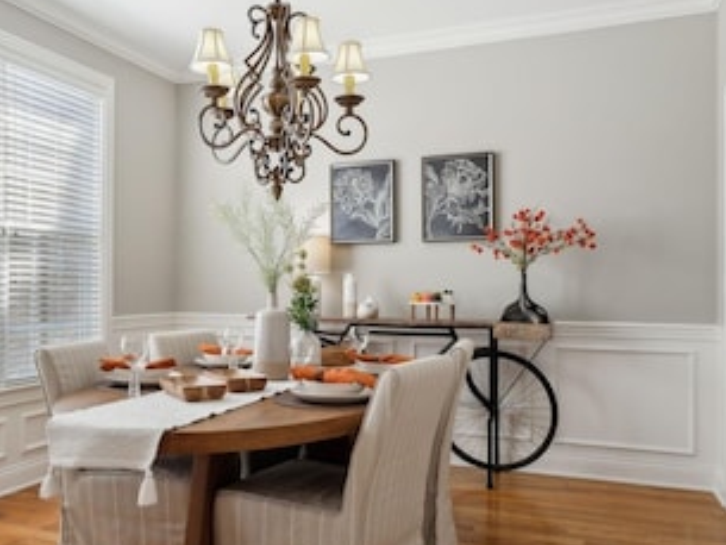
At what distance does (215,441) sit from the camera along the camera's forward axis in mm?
1914

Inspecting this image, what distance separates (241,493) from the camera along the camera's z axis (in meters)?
2.17

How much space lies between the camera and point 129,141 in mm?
4889

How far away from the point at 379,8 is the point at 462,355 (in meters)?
2.47

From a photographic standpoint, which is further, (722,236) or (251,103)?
(722,236)

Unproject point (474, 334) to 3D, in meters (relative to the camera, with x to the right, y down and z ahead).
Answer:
(0.66, 0.38, 4.67)

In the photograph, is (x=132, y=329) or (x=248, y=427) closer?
(x=248, y=427)

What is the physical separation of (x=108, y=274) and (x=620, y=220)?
10.2 ft

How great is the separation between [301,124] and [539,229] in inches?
80.6

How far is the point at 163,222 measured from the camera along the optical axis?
5.25m

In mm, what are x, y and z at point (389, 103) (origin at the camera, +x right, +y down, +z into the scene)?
(145, -1089, 4865)

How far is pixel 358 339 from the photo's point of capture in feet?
14.7

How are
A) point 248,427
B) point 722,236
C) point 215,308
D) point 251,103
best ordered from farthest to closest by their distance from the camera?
1. point 215,308
2. point 722,236
3. point 251,103
4. point 248,427

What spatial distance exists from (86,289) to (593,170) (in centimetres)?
312

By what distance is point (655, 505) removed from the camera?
3.96 metres

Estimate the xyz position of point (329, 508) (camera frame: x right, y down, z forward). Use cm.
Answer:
(-10, 67, 209)

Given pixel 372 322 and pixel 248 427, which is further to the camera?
pixel 372 322

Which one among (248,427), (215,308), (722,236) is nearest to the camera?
(248,427)

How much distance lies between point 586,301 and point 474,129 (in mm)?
1226

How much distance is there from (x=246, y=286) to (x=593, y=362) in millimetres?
2309

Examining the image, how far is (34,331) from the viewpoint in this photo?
3.98 metres

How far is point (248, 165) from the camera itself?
5.19m

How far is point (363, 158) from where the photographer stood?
4.89 meters
